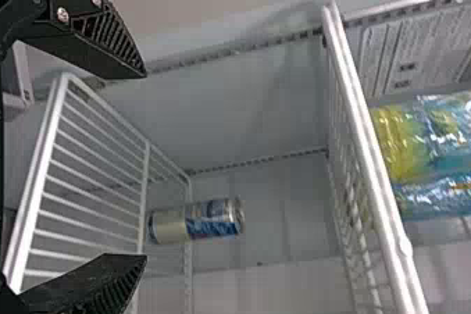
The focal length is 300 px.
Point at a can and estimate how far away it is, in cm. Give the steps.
Pixel: (207, 218)
Edges: (193, 203), (197, 237)
Size in pixels = √((197 − 193)² + (237 − 203)²) = 34 px
Actual size ≈ 4.7 cm
Depth = focal length × actual size / size in pixels = 300 × 4.7 / 34 = 41.5 cm
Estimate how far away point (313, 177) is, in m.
0.58
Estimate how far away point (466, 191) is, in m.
0.35
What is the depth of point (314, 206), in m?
0.56
